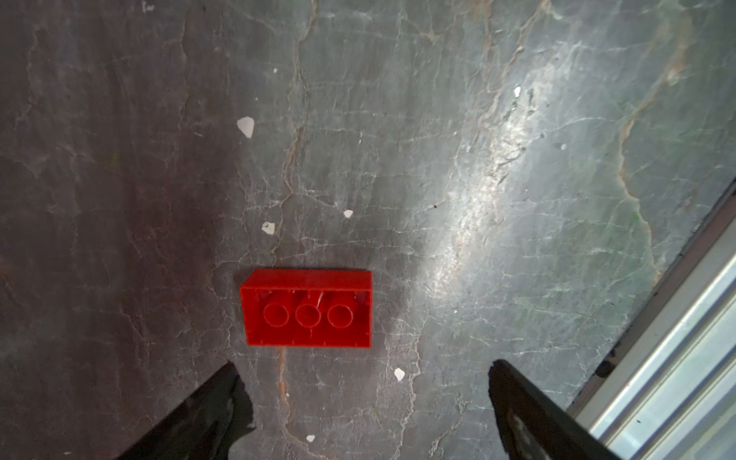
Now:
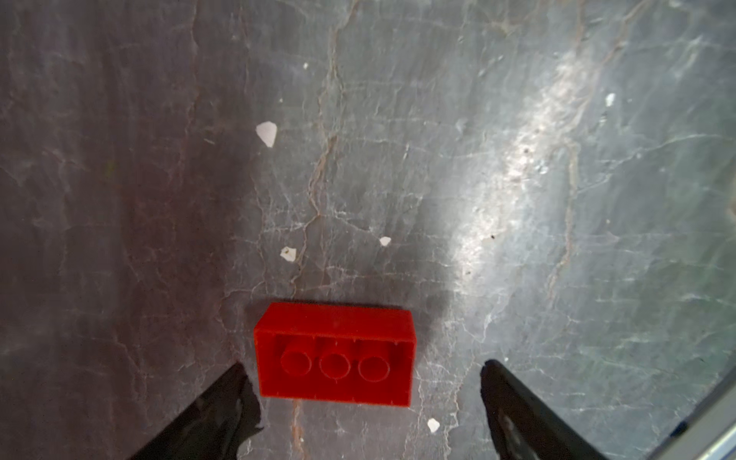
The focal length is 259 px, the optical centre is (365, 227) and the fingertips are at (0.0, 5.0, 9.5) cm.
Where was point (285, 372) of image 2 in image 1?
[267, 323]
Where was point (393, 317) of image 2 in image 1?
[357, 275]
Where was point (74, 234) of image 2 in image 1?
[83, 218]
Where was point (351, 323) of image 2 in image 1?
[321, 279]
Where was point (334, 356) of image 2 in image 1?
[307, 308]
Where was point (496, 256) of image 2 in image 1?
[439, 222]
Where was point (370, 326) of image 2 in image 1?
[337, 281]
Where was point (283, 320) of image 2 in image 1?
[264, 280]
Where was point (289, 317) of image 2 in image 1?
[269, 278]
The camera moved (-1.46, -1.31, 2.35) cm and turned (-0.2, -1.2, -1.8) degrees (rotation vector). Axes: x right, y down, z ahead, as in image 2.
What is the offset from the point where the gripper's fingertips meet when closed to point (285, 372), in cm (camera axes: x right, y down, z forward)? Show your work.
Same point in image 1: (267, 323)
Lens distortion: small
With the camera's turn undone = (267, 323) rotated by (0.2, 1.2, 1.8) degrees = (270, 318)
Parallax in y = 318 - 372 = -54 px
Pixels from centre = 318 - 227 = 91 px
Depth = (focal length * move down - pixels from centre * move ahead) / parallax = (259 * (-1.31) - 91 * 2.35) / (-54) = (-339.29 - 213.85) / (-54) = -553.14 / (-54) = 10.2 cm
Right of the camera ≈ -3.1 cm
Down from the camera ≈ 5.3 cm
Offset = (right, down, depth) - fingertips = (-3.1, 5.3, 10.2) - (0.0, 5.0, 9.5) = (-3.1, 0.3, 0.7) cm
Between the fingers? maybe
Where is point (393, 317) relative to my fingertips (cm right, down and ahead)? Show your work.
Same point in image 1: (357, 275)
Lens distortion: small
With the camera's turn undone = (357, 275) rotated by (0.2, 1.2, 1.8) degrees = (361, 274)
Parallax in y = 274 - 317 = -43 px
Pixels from centre = 274 - 227 = 47 px
Depth = (focal length * move down - pixels from centre * move ahead) / parallax = (259 * (-1.31) - 47 * 2.35) / (-43) = (-339.29 - 110.45) / (-43) = -449.74 / (-43) = 10.5 cm
Right of the camera ≈ 1.1 cm
Down from the camera ≈ 3.4 cm
Offset = (right, down, depth) - fingertips = (1.1, 3.4, 10.5) - (0.0, 5.0, 9.5) = (1.1, -1.6, 1.0) cm
Between the fingers? no
